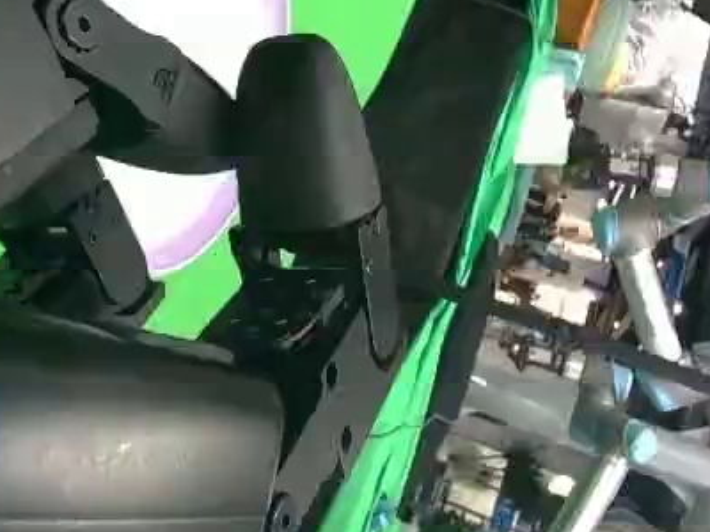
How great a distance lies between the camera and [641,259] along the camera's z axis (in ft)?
3.865

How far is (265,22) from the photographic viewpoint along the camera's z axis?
0.413 metres

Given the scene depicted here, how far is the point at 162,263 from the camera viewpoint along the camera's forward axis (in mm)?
366

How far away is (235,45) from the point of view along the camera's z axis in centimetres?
40.6

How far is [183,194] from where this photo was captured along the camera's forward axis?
394 millimetres
